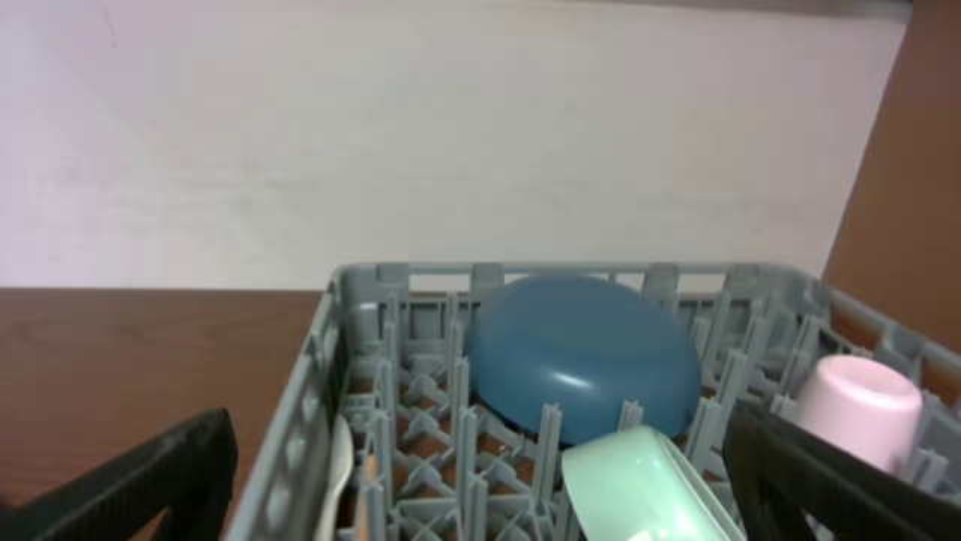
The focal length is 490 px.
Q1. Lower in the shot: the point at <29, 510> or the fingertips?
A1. The point at <29, 510>.

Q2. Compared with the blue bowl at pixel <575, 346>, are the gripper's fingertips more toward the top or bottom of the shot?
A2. Bottom.

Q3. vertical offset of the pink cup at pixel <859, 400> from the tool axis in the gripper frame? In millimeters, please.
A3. Down: 142 mm.

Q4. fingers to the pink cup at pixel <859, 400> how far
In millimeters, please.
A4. Approximately 345 mm.

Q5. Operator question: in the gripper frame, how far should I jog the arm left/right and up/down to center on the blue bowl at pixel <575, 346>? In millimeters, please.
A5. Right: 75 mm / down: 139 mm.

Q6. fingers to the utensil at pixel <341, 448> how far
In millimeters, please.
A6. Approximately 295 mm.

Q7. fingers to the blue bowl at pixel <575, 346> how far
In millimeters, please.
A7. Approximately 291 mm.

